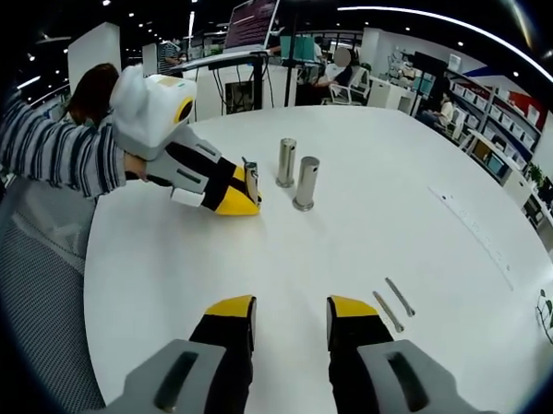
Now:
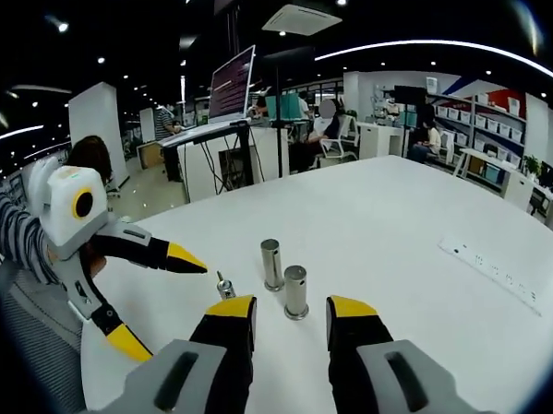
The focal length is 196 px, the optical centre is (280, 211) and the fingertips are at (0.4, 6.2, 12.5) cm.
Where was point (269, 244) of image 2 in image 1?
[288, 141]
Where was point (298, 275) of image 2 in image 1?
[312, 162]
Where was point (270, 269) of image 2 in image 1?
[284, 166]
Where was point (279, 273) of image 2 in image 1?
[291, 171]
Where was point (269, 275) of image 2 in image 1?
[282, 172]
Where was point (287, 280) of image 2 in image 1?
[301, 169]
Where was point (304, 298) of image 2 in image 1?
[312, 190]
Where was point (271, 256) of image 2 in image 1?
[288, 152]
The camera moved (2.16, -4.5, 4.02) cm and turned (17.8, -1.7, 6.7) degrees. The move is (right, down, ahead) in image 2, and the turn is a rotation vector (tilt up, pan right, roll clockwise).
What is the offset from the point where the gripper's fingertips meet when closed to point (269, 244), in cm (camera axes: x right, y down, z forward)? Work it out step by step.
Match in image 1: (288, 141)
Lens distortion: too large to triangulate
Depth ≈ 19.7 cm
Right of the camera = (x − centre x) × depth / focal length = (269 − 280) × 19.7 / 196 = -1.1 cm
Down from the camera = (y − centre y) × depth / focal length = (244 − 211) × 19.7 / 196 = 3.3 cm
Offset = (right, down, depth) − fingertips = (-1.1, 3.3, 19.7) − (0.4, 6.2, 12.5) = (-1.5, -2.9, 7.2) cm
Between the fingers? no
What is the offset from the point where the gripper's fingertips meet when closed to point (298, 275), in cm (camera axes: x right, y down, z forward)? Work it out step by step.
Match in image 1: (312, 162)
Lens distortion: too large to triangulate
Depth ≈ 15.8 cm
Right of the camera = (x − centre x) × depth / focal length = (298 − 280) × 15.8 / 196 = 1.5 cm
Down from the camera = (y − centre y) × depth / focal length = (275 − 211) × 15.8 / 196 = 5.2 cm
Offset = (right, down, depth) − fingertips = (1.5, 5.2, 15.8) − (0.4, 6.2, 12.5) = (1.1, -1.0, 3.3) cm
Between the fingers? no
